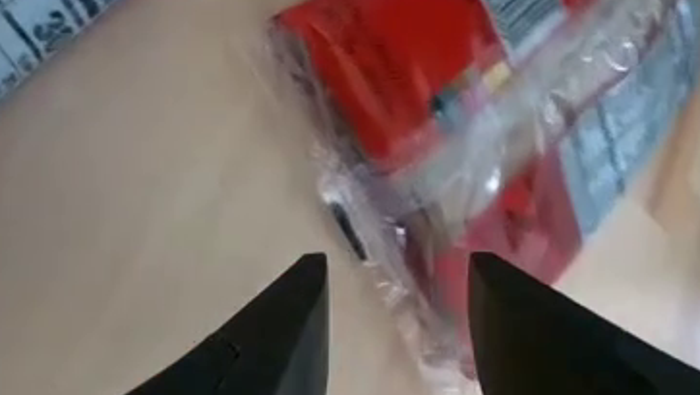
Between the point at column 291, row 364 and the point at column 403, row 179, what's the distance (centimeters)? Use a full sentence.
The estimated distance from the point at column 403, row 179 to the point at column 291, row 364 is 8.1 centimeters.
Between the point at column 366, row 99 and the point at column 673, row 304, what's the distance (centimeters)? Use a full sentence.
The estimated distance from the point at column 673, row 304 to the point at column 366, row 99 is 18.0 centimeters.
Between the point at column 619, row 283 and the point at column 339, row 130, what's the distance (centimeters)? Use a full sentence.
The estimated distance from the point at column 339, row 130 to the point at column 619, row 283 is 13.6 centimeters.
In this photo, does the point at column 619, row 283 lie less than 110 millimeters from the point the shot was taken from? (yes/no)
no
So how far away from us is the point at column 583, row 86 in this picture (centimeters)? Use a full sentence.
Seen from the camera, the point at column 583, row 86 lies at a depth of 18.0 centimeters.
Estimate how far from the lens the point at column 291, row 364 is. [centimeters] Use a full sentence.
Measured from the camera, the point at column 291, row 364 is 6.8 centimeters away.
